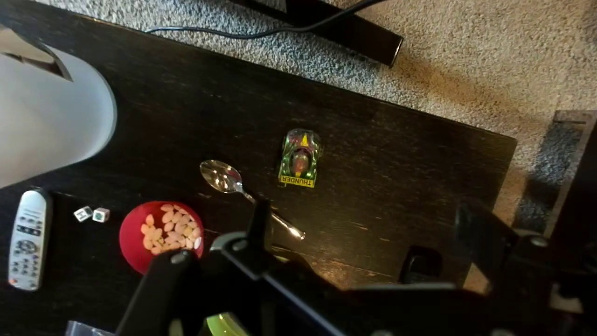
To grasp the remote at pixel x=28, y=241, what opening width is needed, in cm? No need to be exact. Approx. 5 centimeters
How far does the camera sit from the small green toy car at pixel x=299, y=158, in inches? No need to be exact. Approx. 19 inches
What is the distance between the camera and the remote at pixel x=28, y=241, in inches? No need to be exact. Approx. 20 inches
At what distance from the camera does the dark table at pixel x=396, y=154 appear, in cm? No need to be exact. Approx. 53 centimeters
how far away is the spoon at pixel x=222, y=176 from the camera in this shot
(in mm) Approx. 512 millimeters
